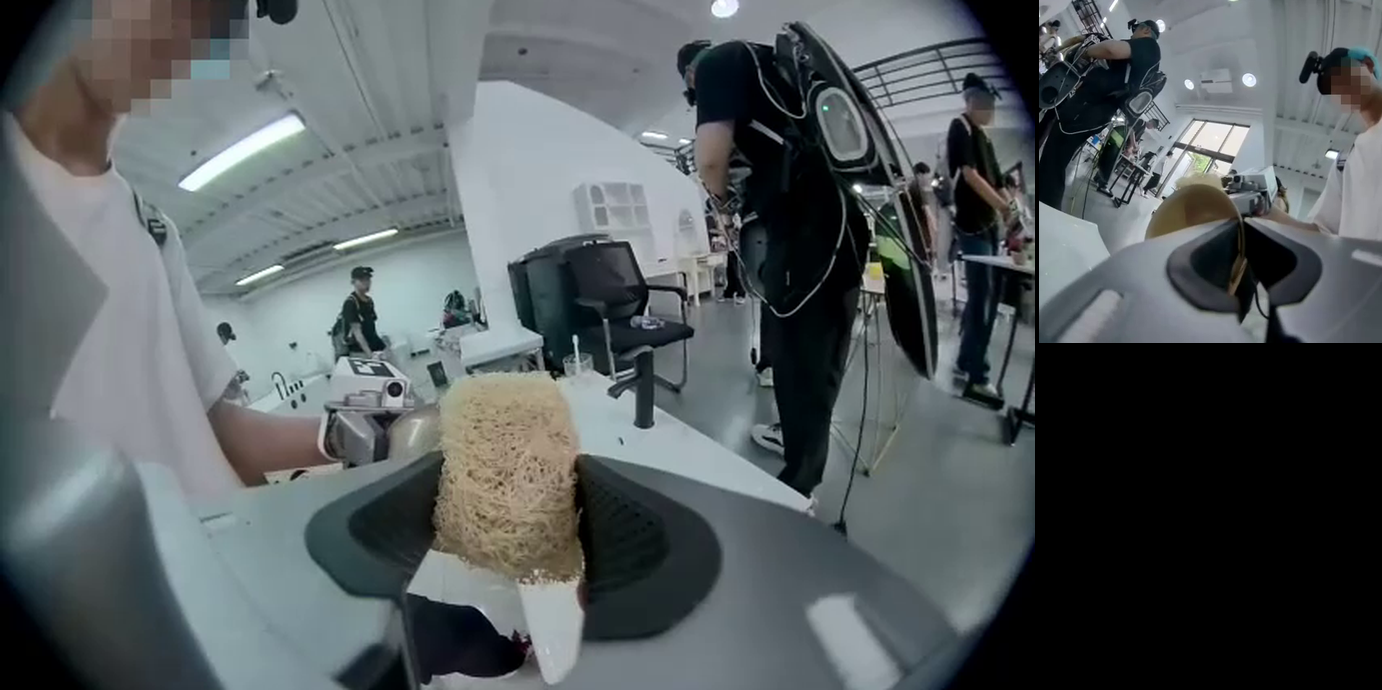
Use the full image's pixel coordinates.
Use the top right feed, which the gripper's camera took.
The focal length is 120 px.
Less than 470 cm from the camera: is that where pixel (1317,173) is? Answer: Yes.
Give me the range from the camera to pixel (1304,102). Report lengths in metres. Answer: 1.431 m or so.
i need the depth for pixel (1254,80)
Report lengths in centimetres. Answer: Roughly 345.3 cm.
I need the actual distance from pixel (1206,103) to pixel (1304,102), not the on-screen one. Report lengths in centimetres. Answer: I get 570.6 cm.
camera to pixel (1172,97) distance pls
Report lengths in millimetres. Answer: Looks like 6363 mm.
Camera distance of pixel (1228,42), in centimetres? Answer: It's 304.1 cm away.
